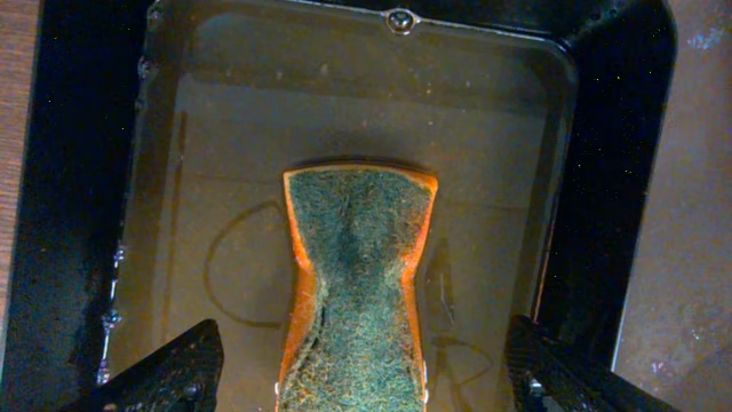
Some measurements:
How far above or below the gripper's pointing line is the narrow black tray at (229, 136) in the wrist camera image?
Up: 3.1 centimetres.
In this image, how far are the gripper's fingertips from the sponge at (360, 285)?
Approx. 3.1 centimetres.
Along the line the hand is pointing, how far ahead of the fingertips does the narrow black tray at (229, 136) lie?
Approx. 7.8 centimetres.
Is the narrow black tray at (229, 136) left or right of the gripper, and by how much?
Left: 5.6 centimetres.
